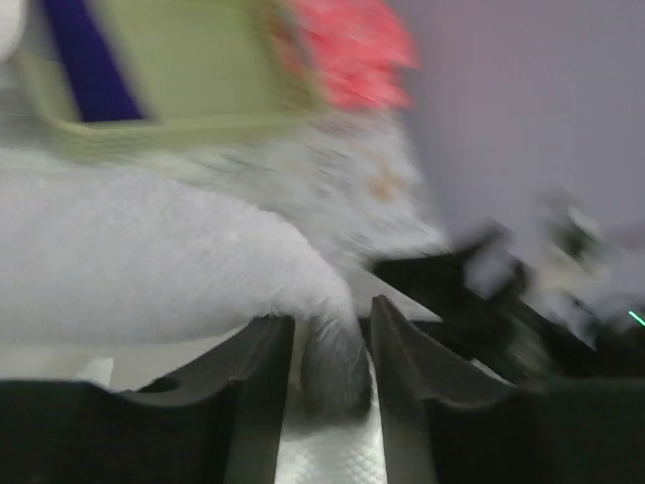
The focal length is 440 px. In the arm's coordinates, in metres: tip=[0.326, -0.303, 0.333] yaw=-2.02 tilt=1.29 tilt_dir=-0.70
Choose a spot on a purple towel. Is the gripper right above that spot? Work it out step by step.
Purple towel: pixel (107, 103)
Going straight down, the gripper lands at: (104, 356)
Gap right in the picture ≈ -0.042 m
Gap up in the picture ≈ 0.222 m
Picture right, in the arm's axes = (cos(yaw), sin(yaw)) = (cos(-2.02), sin(-2.02)) = (-0.434, -0.901)
Picture up, in the arm's axes = (-sin(yaw), cos(yaw)) = (0.901, -0.434)
Move = gap right × picture right + gap up × picture up = -0.042 × (-0.434, -0.901) + 0.222 × (0.901, -0.434) = (0.218, -0.059) m
Goal = tip + move = (0.326, -0.303) + (0.218, -0.059) = (0.544, -0.362) m
Distance to move = √(0.218² + (-0.059)²) = 0.226 m
Lined up (within 0.02 m)? 0.226 ≥ 0.02, so no
